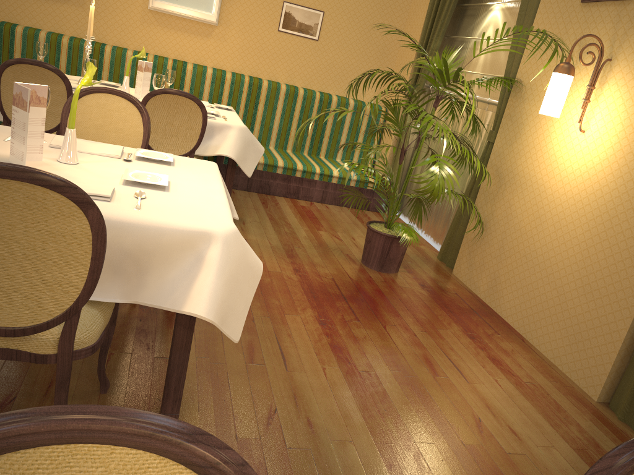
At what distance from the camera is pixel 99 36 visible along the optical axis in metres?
5.28

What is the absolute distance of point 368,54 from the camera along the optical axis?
594cm

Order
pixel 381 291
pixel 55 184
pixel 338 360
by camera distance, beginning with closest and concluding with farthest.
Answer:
1. pixel 55 184
2. pixel 338 360
3. pixel 381 291

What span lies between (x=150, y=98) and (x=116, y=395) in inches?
82.9

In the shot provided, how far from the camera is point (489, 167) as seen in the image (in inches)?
159

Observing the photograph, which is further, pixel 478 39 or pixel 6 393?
pixel 478 39

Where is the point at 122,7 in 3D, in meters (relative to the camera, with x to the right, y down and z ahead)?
(-1.85, -2.20, 5.24)

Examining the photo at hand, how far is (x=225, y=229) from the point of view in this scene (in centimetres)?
176

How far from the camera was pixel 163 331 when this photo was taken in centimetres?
254

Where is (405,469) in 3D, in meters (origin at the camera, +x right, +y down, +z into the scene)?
(0.33, 0.85, 2.01)

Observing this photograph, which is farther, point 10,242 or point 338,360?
point 338,360

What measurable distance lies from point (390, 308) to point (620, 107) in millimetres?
1696

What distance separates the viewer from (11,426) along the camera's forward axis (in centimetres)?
50

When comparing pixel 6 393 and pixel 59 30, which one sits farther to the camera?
pixel 59 30

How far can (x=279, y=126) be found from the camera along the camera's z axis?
5799 millimetres

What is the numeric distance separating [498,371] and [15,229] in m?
2.44

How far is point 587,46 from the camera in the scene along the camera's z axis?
299 centimetres

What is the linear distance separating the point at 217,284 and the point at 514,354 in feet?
7.09

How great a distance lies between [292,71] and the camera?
5.81m

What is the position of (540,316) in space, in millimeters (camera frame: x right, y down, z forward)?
(1352, 478, 3327)

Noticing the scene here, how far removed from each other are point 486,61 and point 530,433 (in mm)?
3332

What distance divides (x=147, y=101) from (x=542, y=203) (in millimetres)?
2586

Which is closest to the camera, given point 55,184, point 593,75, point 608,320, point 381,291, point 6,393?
point 55,184
